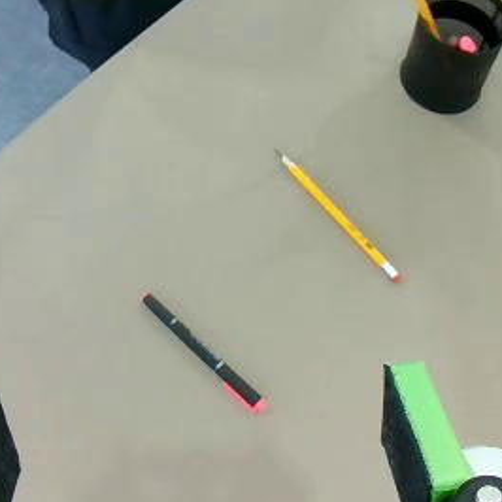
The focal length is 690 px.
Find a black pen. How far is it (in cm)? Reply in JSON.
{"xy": [202, 351], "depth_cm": 54.2}
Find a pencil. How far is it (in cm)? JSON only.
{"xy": [338, 217], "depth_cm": 58.2}
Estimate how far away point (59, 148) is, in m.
0.638
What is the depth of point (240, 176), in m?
0.610
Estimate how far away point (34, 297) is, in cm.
58.3
